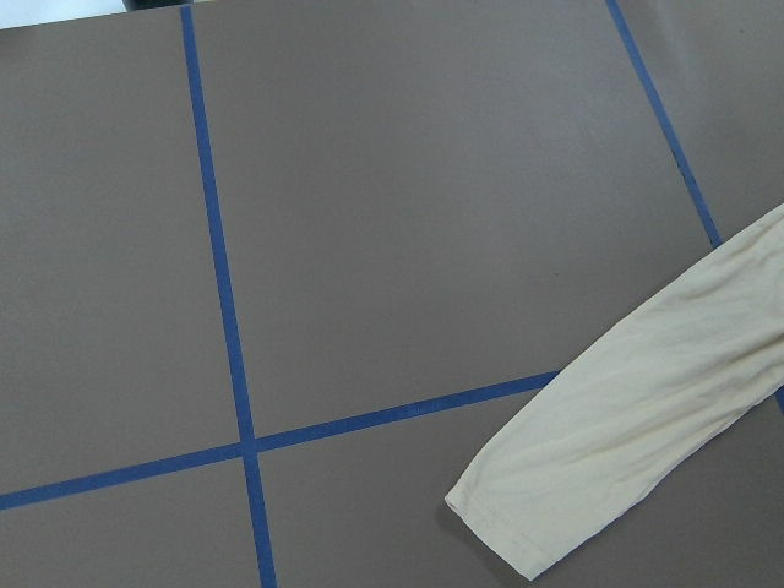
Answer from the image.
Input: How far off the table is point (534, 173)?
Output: 0.0 centimetres
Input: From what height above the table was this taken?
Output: 42.0 centimetres
